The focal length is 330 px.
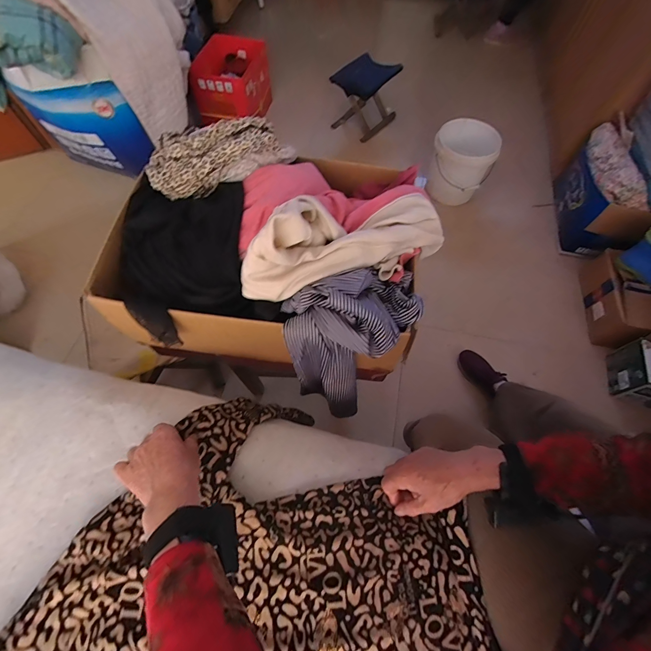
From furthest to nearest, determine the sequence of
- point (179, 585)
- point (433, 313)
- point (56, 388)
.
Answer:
point (433, 313) → point (56, 388) → point (179, 585)

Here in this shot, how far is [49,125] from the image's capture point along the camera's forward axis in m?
1.253

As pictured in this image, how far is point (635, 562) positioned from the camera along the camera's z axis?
1.021ft

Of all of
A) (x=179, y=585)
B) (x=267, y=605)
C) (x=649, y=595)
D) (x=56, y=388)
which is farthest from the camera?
(x=56, y=388)

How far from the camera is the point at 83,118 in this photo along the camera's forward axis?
1.171 m

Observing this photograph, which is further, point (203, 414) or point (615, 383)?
point (615, 383)

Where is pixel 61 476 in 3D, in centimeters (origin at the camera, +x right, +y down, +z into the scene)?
(-35.4, 20.3, 44.3)

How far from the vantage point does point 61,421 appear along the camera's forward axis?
1.554ft

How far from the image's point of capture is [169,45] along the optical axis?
116.3cm

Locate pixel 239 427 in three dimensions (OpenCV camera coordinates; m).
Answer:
(-0.125, 0.147, 0.479)

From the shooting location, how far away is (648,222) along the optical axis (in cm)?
113.8

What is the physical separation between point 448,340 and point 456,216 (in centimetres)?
62.8

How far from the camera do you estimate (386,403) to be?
1126 mm

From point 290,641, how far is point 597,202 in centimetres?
152.1

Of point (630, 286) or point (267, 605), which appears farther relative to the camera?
point (630, 286)

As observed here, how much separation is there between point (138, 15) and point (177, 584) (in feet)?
4.989

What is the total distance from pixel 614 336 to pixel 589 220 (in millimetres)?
439

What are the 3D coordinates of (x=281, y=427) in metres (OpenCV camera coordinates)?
(-0.068, 0.159, 0.514)

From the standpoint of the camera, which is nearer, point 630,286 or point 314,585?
point 314,585

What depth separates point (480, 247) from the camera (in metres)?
1.524

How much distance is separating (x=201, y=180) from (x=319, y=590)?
0.581 meters

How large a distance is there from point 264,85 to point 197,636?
1919 millimetres

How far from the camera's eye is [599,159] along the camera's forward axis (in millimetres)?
1191
